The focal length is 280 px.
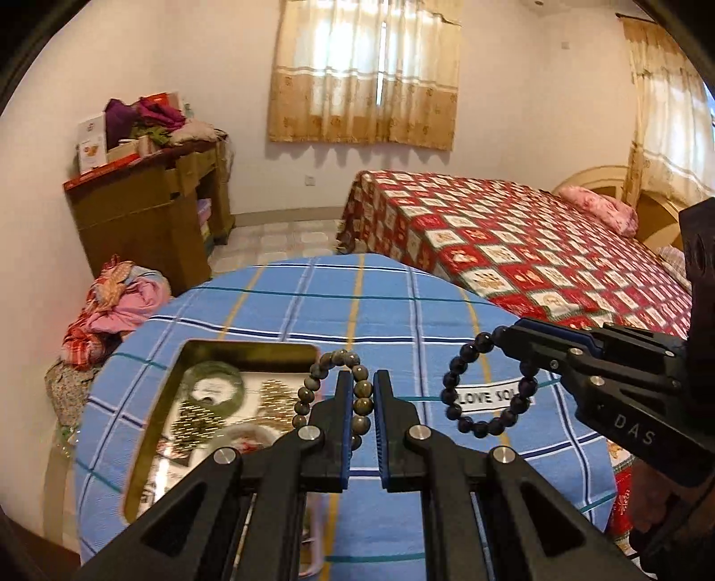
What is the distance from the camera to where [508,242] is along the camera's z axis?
612 millimetres

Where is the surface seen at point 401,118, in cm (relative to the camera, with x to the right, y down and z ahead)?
(31.6, -145.5, 173.2)

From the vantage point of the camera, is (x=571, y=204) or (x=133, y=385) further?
(x=571, y=204)

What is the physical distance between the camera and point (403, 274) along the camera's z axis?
429mm

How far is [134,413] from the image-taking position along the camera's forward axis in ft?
0.645

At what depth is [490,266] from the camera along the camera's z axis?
0.512 meters

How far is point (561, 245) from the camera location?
0.705 meters

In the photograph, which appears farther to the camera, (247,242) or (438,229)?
(247,242)

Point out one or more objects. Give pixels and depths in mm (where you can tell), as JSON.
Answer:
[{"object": "wooden desk", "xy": [148, 215], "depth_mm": 832}, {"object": "red quilt", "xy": [536, 250], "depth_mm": 600}, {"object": "open tin box", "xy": [160, 404], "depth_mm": 187}, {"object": "dark purple bead bracelet", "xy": [448, 396]}, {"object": "blue plaid tablecloth", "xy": [286, 313], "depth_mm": 346}, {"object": "grey-brown bead bracelet", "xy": [307, 385]}]

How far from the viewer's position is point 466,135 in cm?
194.0

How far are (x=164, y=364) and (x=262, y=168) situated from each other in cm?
205.0

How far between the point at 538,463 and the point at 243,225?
2382 mm

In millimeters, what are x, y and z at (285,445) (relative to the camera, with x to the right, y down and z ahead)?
(-22, 40, 72)

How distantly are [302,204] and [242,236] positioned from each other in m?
0.565

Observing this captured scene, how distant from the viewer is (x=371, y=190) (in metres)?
1.078

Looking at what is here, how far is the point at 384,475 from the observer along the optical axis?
0.068 m

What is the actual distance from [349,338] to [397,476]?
0.846 ft

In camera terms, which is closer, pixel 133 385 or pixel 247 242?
pixel 133 385
